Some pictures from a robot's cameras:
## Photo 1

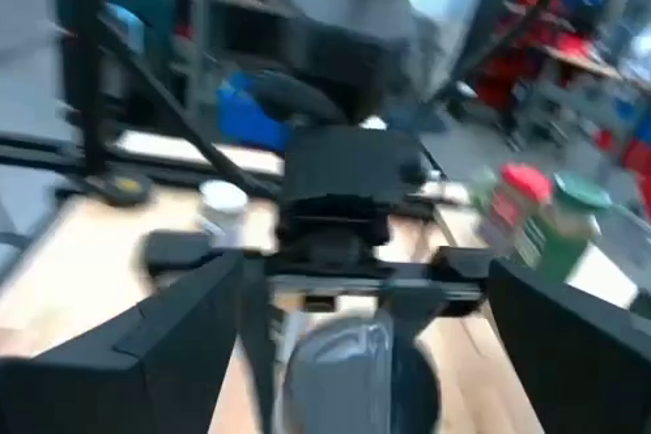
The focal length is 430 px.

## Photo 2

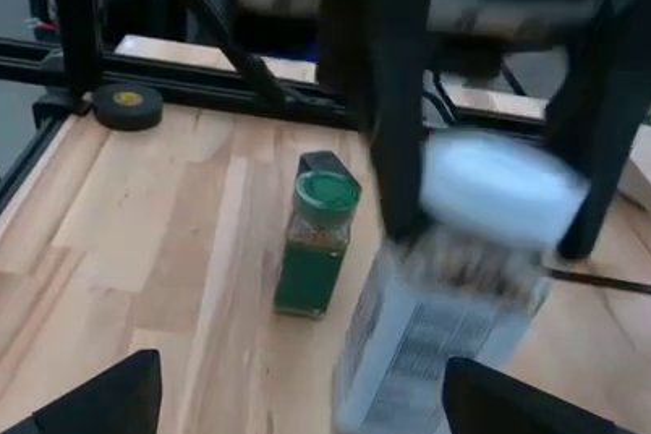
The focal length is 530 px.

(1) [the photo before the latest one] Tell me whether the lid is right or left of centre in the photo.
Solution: right
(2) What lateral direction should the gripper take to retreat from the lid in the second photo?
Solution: left
